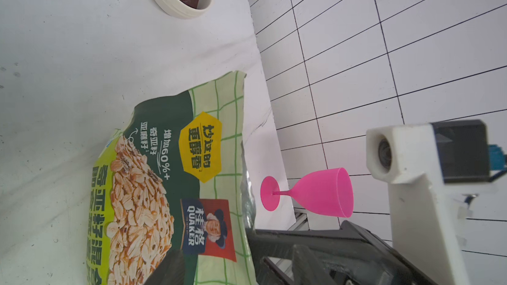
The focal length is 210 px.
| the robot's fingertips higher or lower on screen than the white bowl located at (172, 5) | Lower |
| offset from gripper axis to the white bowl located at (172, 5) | Left: 8.7 centimeters, up: 11.7 centimeters |
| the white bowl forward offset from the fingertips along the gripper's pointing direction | 30.4 centimeters |
